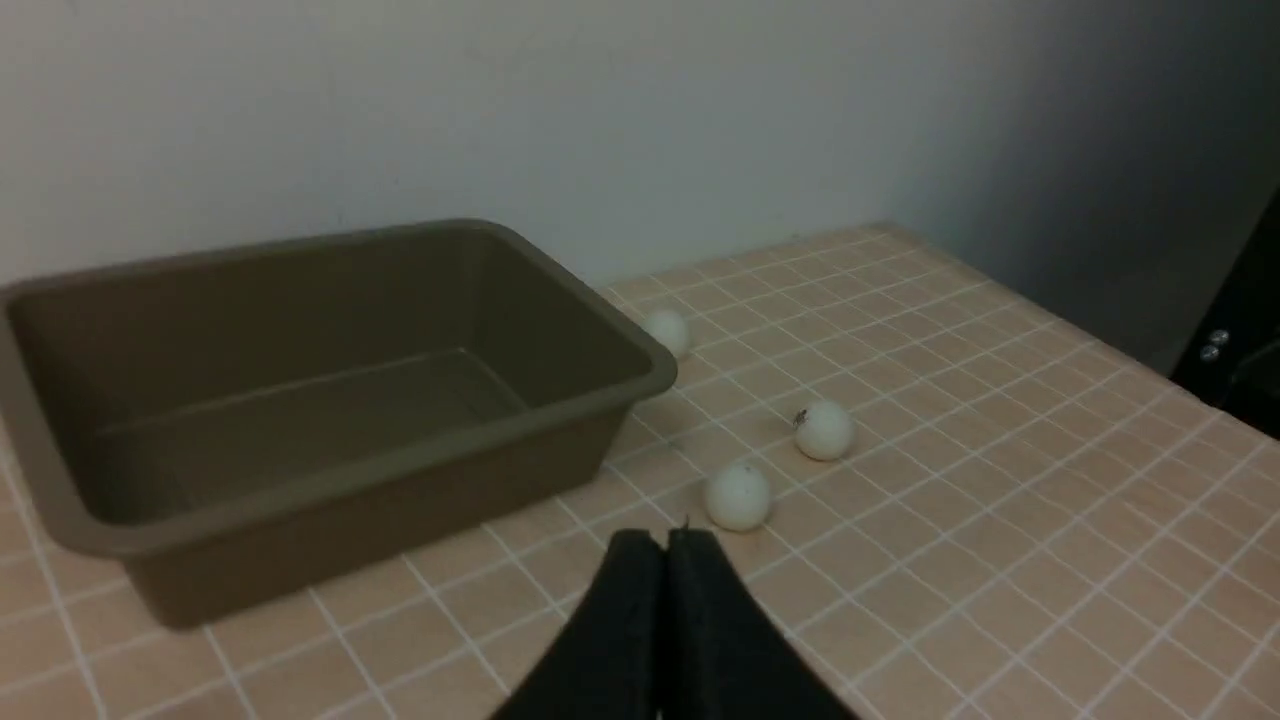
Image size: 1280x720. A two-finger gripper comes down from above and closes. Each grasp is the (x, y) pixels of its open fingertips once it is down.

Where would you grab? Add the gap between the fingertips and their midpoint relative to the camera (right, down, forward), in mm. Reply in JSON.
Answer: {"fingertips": [[778, 428], [861, 457]], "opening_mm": 60, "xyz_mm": [121, 50, 628]}

